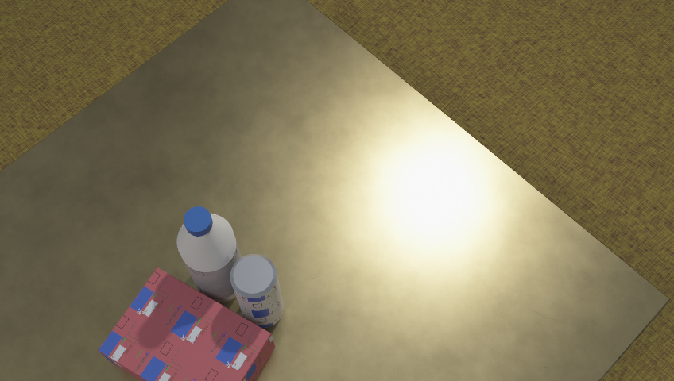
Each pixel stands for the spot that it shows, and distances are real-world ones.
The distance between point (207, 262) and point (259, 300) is 73 millimetres.
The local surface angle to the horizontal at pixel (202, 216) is 0°.
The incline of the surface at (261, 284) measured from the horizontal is 0°.
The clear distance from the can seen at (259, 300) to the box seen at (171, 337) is 8 millimetres.
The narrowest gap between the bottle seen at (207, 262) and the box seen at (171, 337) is 9 millimetres.
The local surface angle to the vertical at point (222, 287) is 0°.
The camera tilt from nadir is 25°.
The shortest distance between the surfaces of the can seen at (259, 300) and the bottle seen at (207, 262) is 11 millimetres.
